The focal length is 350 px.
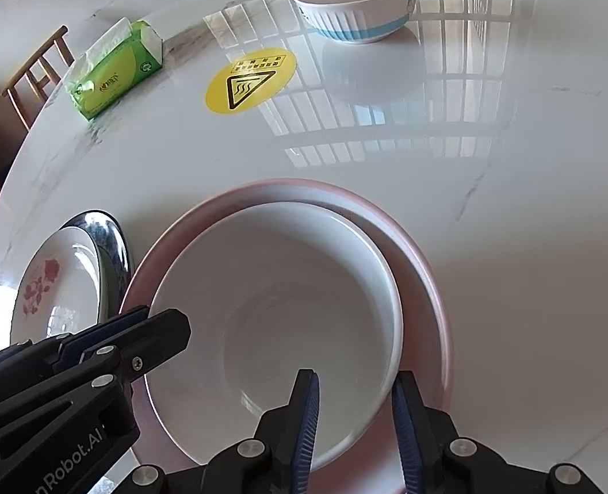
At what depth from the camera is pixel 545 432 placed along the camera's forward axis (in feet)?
0.46

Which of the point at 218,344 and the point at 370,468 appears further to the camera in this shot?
the point at 218,344

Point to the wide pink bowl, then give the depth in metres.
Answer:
(429, 303), 0.116 metres

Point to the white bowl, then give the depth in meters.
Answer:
(291, 326), 0.180 meters

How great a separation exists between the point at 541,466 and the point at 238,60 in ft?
1.46

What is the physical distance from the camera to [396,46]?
287mm

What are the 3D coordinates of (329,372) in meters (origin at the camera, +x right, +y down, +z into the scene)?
(0.012, 0.064, 0.171)

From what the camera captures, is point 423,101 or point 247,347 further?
point 423,101

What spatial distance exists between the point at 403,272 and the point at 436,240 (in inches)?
3.57

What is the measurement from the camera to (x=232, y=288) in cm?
17.0

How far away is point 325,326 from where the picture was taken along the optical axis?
17.6cm

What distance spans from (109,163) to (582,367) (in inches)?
18.57

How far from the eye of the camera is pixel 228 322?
173 millimetres

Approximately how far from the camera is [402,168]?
23.1 cm

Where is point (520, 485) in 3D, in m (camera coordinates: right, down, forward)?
(0.046, 0.052, 0.053)

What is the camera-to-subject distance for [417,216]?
0.704 feet

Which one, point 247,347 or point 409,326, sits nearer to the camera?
point 409,326

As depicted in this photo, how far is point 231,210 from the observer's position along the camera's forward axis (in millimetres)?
162

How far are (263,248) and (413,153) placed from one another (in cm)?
13.5
